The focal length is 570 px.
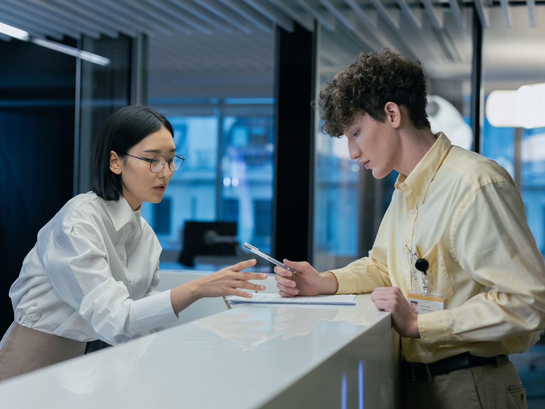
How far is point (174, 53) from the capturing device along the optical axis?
733 cm

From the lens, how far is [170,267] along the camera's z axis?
1085 cm

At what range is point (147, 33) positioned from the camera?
579 centimetres

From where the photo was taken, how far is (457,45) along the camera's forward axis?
5223 millimetres

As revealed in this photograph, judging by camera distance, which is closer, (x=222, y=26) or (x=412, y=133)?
(x=412, y=133)

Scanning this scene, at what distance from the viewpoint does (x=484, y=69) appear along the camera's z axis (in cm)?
517

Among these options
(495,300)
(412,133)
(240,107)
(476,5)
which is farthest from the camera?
(240,107)

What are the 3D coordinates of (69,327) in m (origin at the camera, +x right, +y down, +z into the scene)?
(-0.69, 0.42, 1.95)

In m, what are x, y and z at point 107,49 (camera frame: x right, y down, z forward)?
(-1.71, -1.60, 5.90)

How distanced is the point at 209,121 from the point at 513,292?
10.8 m

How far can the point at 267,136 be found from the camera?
12.0 meters

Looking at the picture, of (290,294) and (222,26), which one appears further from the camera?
(222,26)

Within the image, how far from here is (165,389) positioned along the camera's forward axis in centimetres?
80

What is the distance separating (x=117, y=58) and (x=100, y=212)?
4310 millimetres

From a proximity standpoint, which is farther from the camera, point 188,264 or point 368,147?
point 188,264

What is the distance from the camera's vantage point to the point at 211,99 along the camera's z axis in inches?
433

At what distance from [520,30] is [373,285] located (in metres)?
3.97

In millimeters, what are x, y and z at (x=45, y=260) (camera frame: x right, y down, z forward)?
(-755, 184, 1891)

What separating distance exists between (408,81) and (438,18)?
3437mm

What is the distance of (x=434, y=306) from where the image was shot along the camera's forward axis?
63.5 inches

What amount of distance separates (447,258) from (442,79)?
13.3 ft

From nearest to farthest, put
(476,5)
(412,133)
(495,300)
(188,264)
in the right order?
(495,300)
(412,133)
(476,5)
(188,264)

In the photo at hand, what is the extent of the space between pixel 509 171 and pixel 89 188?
13.5ft
